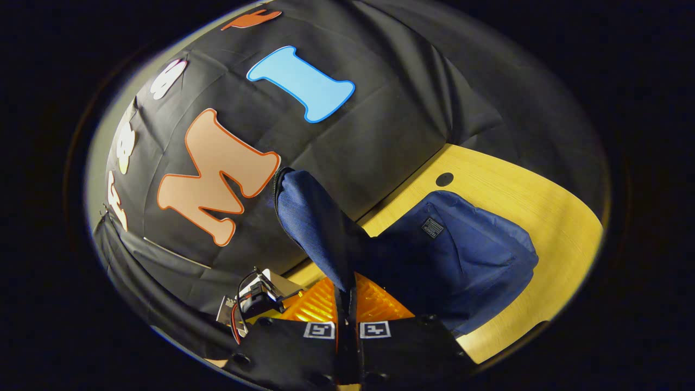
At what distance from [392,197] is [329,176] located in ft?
0.65

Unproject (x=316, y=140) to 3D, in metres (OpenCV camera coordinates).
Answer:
(-0.069, -0.147, 0.359)

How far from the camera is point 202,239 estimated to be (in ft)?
1.19

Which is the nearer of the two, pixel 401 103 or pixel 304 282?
pixel 401 103

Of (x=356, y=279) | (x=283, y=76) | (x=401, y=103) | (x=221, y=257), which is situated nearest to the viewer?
(x=356, y=279)

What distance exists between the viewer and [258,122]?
0.31 metres

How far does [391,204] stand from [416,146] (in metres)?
0.19

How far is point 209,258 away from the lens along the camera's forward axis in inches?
15.88

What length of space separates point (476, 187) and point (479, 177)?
0.03 m

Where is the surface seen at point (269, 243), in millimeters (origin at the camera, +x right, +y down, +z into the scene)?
(-220, 140, 443)

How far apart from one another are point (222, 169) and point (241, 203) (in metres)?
0.10

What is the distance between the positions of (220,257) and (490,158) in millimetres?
836

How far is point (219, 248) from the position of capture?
39.3 centimetres

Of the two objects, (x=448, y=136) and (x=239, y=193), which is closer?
(x=239, y=193)

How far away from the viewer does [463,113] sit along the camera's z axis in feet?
1.17

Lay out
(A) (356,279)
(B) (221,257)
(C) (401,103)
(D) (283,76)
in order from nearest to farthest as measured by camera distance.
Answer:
(A) (356,279) → (D) (283,76) → (C) (401,103) → (B) (221,257)

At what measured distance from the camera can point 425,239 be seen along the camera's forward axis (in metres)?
0.28

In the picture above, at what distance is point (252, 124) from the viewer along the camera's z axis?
309mm

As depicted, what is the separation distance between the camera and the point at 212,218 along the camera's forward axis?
0.34m

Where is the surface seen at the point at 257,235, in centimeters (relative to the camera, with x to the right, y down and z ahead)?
(-24.5, 11.0, 41.6)

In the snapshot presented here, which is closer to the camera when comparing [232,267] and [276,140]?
[276,140]

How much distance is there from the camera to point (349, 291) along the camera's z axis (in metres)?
0.11

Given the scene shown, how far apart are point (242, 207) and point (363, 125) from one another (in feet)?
1.18
